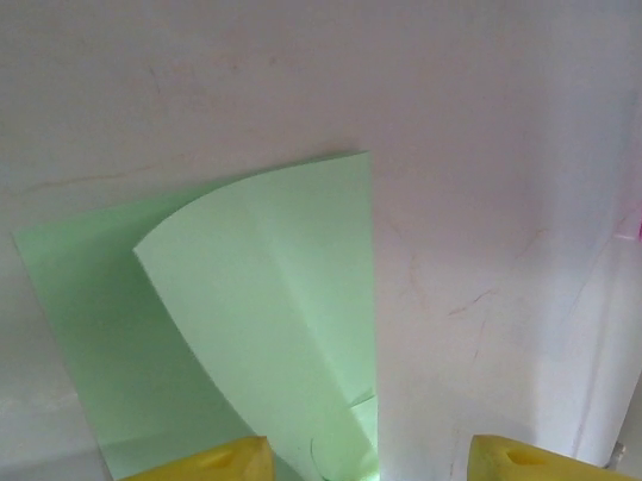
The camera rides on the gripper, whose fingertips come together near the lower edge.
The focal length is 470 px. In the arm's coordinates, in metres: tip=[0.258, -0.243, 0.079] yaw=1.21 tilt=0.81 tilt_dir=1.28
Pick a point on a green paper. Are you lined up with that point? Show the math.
Green paper: pixel (260, 268)
Spot straight below the gripper: (209, 348)
Gap right in the image ≈ 0.020 m
Gap up in the image ≈ 0.019 m
Image right, in the arm's axes = (cos(yaw), sin(yaw)) = (cos(1.21), sin(1.21)) = (0.353, 0.936)
Image up, in the arm's axes = (-sin(yaw), cos(yaw)) = (-0.936, 0.353)
Move = gap right × image right + gap up × image up = 0.020 × (0.353, 0.936) + 0.019 × (-0.936, 0.353) = (-0.011, 0.025) m
Goal = tip + move = (0.258, -0.243) + (-0.011, 0.025) = (0.247, -0.218) m
Distance to move = √((-0.011)² + 0.025²) = 0.027 m
Lined up (within 0.02 m)? 0.027 ≥ 0.02, so no
